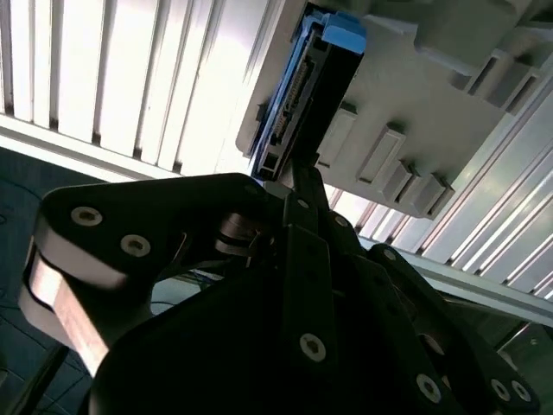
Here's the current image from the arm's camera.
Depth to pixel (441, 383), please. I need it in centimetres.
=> 6.9
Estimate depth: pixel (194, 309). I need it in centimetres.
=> 7.1
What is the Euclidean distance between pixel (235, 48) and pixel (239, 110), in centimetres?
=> 5.1
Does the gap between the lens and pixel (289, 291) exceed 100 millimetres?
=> no
